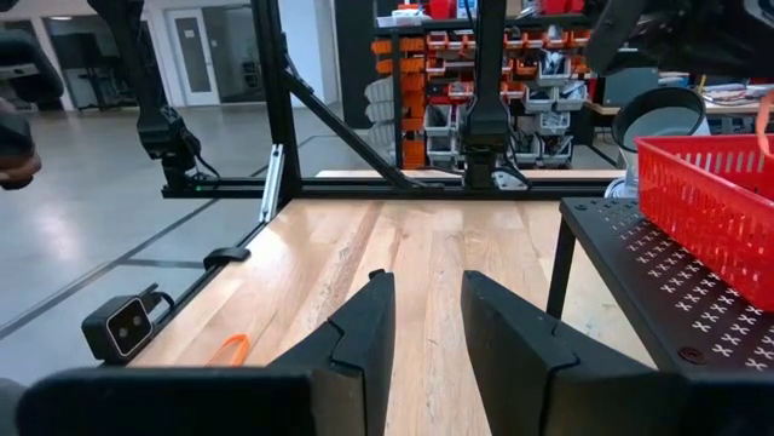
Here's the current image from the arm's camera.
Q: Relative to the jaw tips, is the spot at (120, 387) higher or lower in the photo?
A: lower
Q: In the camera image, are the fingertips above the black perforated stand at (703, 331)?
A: yes
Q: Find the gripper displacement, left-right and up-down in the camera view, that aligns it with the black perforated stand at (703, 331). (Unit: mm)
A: right by 137 mm, then down by 57 mm
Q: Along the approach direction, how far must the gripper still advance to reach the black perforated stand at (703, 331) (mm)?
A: 57 mm
